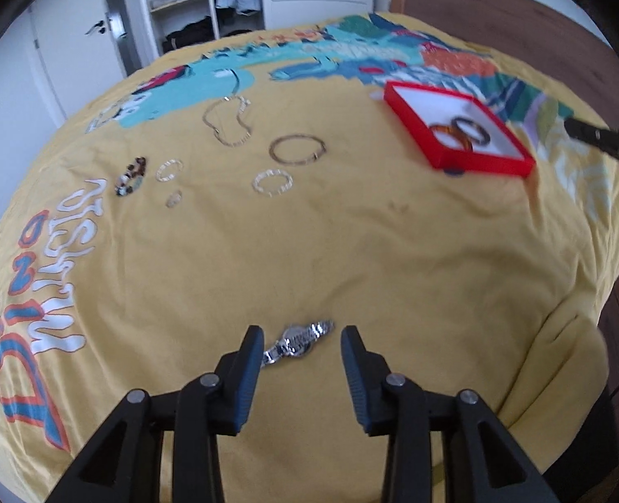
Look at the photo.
<question>For this image, is the surface at column 133, row 375 less than 0.1 metres away from the camera?</question>
<answer>no</answer>
<question>When you look at this picture and think about how far things are from the camera, which would you say is nearer, the yellow bedspread at column 347, row 257 or the surface at column 100, row 168? Reply in plain English.</question>
<answer>Comparing the yellow bedspread at column 347, row 257 with the surface at column 100, row 168, the nearer to the camera is the yellow bedspread at column 347, row 257.</answer>
<question>Is the surface at column 148, row 333 out past 0.3 metres from the camera?</question>
<answer>no</answer>
<question>Estimate depth: the surface at column 407, row 117. Reply in plain English.</question>
<answer>Along the camera's viewing axis, the surface at column 407, row 117 is 0.311 metres out.</answer>
<question>Depth of the surface at column 520, row 261 minus depth of the surface at column 495, row 393? Reply in plain English.</question>
<answer>The distance from the camera to the surface at column 520, row 261 exceeds that to the surface at column 495, row 393 by 0.056 metres.</answer>
<question>If you stretched a string from the surface at column 148, row 333 straight to the yellow bedspread at column 347, row 257, how long would it be? Reply in plain English.</question>
<answer>From the surface at column 148, row 333 to the yellow bedspread at column 347, row 257 it is 0.172 metres.</answer>
